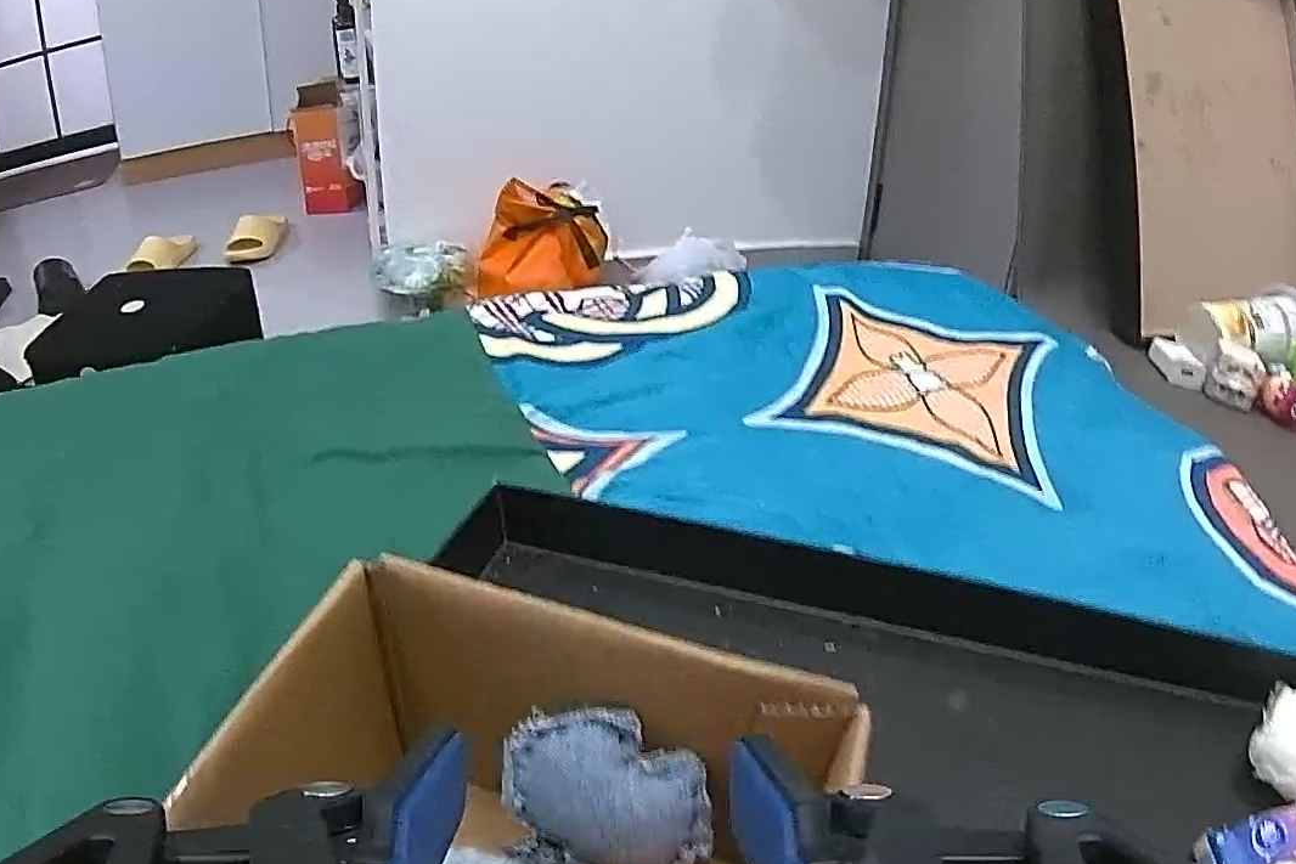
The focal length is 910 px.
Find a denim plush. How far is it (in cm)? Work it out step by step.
Pixel: (608, 795)
Edge pixels: (511, 808), (706, 785)
Apparent size = √((706 − 511)² + (808 − 785)²) = 196 px
Actual size ≈ 5.9 cm
Depth = focal length × actual size / apparent size = 910 × 5.9 / 196 = 27.4 cm
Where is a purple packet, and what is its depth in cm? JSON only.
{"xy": [1283, 856], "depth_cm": 24.4}
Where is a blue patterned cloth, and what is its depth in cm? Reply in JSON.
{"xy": [912, 412], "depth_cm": 51.2}
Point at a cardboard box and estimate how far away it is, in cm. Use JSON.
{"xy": [316, 667], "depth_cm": 24.5}
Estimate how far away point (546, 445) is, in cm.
49.6
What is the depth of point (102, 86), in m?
2.467
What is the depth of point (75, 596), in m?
0.403
